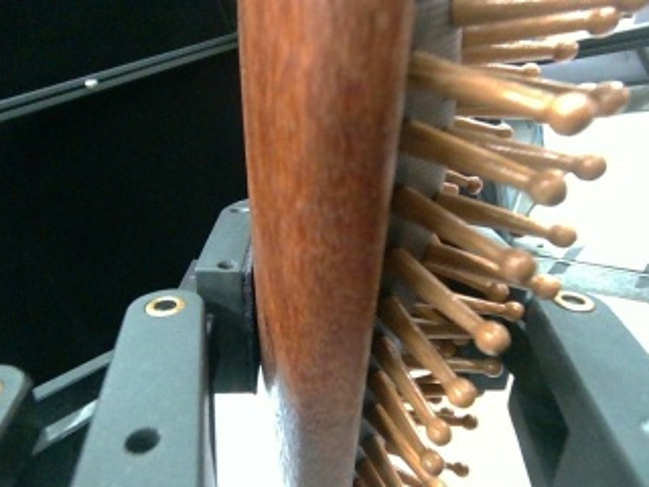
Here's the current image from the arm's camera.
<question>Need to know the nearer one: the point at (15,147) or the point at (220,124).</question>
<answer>the point at (15,147)</answer>
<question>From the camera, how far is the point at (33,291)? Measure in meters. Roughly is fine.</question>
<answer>~1.06 metres</answer>
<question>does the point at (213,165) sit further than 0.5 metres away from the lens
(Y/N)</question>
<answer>Y</answer>
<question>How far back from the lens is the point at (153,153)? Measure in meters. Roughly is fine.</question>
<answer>~1.16 metres</answer>
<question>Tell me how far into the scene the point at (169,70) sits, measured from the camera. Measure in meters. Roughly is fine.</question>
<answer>~1.14 metres</answer>
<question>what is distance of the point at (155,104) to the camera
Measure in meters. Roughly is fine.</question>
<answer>~1.13 metres</answer>
